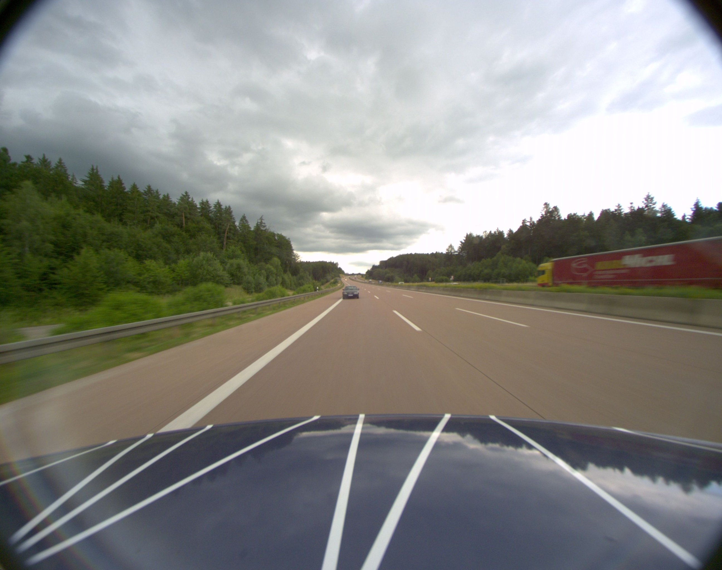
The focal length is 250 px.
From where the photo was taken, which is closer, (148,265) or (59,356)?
(59,356)

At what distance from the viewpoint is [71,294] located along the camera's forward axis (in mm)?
28850

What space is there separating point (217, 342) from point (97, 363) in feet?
9.02

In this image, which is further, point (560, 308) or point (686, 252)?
point (686, 252)

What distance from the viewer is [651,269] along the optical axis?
743 inches

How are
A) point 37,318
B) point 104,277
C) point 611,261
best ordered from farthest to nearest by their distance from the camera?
point 104,277, point 37,318, point 611,261

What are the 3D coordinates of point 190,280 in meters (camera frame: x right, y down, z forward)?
(-35.30, -1.59, 52.12)

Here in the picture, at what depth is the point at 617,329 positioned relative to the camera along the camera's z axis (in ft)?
26.0

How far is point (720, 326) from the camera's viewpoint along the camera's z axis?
7041 millimetres

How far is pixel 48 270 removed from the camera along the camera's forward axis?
3111 centimetres

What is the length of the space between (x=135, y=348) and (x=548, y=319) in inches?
566

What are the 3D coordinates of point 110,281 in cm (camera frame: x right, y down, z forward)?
(-3298, -83, 3322)

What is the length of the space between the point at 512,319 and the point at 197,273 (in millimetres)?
55554

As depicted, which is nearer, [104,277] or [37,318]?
[37,318]

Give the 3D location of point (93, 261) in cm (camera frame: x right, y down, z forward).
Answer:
(-3084, -302, 2909)

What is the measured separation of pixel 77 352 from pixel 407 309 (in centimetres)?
1307

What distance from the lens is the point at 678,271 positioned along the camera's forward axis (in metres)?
17.2

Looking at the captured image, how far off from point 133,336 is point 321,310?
1052cm

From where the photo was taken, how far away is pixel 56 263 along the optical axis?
32203mm

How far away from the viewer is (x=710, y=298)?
25.1 feet

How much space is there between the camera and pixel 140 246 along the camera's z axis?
4642 centimetres

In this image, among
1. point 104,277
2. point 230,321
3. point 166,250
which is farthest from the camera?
point 166,250

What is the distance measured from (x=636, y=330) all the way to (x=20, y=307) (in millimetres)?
46014
